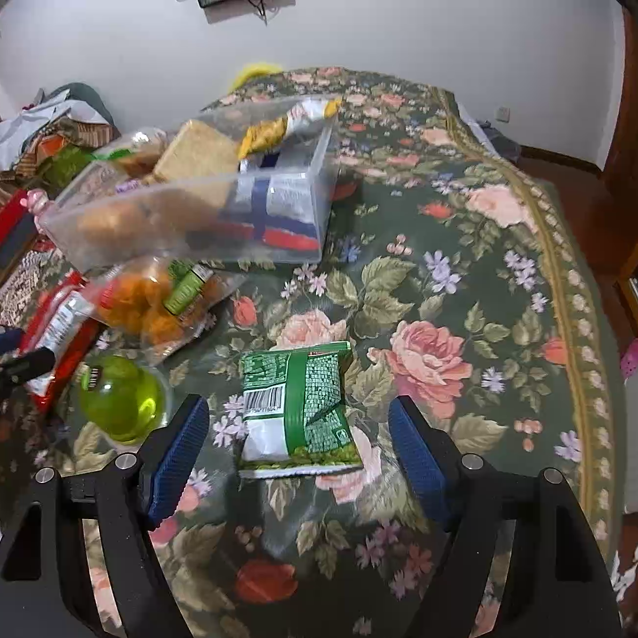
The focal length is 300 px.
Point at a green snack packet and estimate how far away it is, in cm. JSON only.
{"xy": [301, 408], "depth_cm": 12.8}
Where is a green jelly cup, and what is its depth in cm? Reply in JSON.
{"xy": [122, 398], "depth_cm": 13.9}
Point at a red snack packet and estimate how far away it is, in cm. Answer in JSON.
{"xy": [61, 324], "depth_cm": 18.1}
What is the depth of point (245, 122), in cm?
24.4
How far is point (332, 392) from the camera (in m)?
0.134
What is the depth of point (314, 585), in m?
0.097
